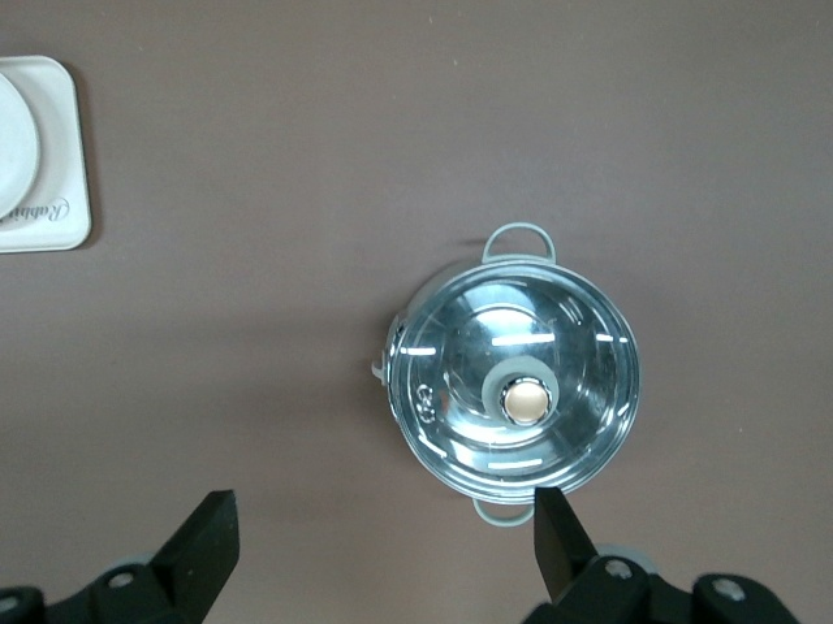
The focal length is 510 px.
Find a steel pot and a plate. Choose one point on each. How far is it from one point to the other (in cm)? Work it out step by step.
Steel pot: at (508, 369), depth ≈ 45.8 cm
Plate: at (21, 146), depth ≈ 58.4 cm
Difference in the image plane ≈ 60.0 cm
Depth difference = 58.4 - 45.8 = 12.6 cm
Total distance = sqrt(difference in the image plane^2 + depth difference^2) = sqrt(60.0^2 + 12.6^2) = 61.3 cm
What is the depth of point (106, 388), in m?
0.62
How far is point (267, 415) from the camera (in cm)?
62.1
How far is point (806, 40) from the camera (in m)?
0.56
